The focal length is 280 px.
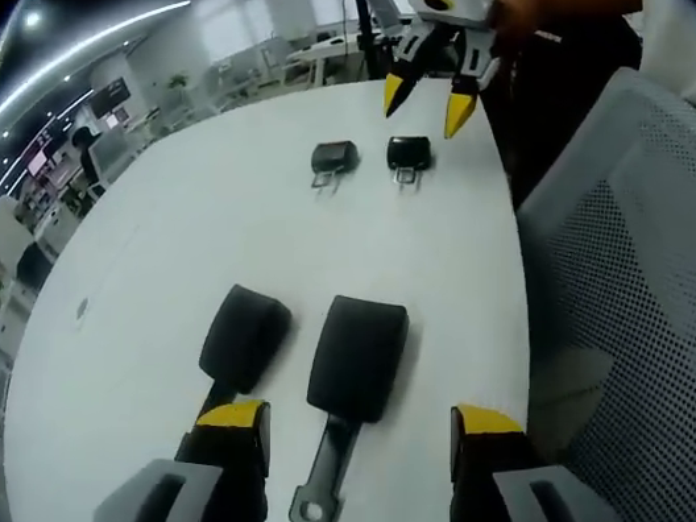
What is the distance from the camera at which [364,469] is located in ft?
0.433

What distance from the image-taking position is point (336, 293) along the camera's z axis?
0.707 feet

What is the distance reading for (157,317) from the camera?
0.241 meters

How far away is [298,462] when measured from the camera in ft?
0.463

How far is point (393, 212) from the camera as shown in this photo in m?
0.258

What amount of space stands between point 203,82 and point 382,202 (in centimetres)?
422.0

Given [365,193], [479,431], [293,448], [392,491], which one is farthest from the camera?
[365,193]

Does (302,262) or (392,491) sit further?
(302,262)

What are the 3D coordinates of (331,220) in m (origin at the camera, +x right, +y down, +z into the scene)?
(-0.016, -0.039, 0.268)

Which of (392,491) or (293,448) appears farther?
(293,448)

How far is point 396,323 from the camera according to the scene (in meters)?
0.165

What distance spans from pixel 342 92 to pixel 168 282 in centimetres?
50.2

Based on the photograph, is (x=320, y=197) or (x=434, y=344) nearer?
(x=434, y=344)

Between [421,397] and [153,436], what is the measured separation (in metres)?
0.221

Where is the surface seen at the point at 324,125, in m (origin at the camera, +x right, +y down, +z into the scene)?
(-0.038, -0.219, 0.416)

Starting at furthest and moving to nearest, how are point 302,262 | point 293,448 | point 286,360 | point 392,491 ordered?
point 302,262
point 286,360
point 293,448
point 392,491

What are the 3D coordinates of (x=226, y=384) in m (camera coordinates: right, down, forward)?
(-0.088, 0.087, 0.172)

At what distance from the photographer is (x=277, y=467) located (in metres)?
0.140

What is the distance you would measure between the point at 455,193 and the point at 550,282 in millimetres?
127

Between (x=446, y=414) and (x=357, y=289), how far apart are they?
113mm

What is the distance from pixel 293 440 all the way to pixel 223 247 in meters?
0.209

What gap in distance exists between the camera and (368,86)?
531 millimetres

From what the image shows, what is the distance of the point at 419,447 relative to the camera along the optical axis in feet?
0.441
